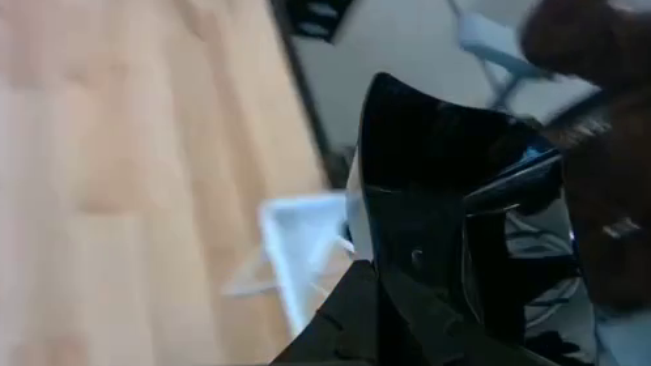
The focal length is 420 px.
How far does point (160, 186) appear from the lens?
38.0 cm

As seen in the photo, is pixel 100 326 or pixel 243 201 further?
pixel 243 201

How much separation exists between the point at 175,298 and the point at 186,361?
50 millimetres

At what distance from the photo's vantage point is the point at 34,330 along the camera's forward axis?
29.2 cm

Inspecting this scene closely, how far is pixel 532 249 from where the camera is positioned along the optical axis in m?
0.15

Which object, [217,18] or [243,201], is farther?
[217,18]

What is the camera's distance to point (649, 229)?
2.075 ft

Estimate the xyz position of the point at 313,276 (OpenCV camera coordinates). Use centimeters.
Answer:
(-0.7, 5.2, 23.4)

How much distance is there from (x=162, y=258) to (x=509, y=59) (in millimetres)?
682

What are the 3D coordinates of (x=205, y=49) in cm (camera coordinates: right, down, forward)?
(-13.1, -14.7, 48.1)

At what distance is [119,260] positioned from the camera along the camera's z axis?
336 mm

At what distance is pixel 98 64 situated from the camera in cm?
41.7

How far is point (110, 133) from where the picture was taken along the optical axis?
1.267 feet

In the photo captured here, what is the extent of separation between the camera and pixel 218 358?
0.33m

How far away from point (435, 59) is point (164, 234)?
1.90 m

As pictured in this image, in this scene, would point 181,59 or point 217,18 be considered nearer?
point 181,59

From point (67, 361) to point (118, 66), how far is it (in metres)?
0.27
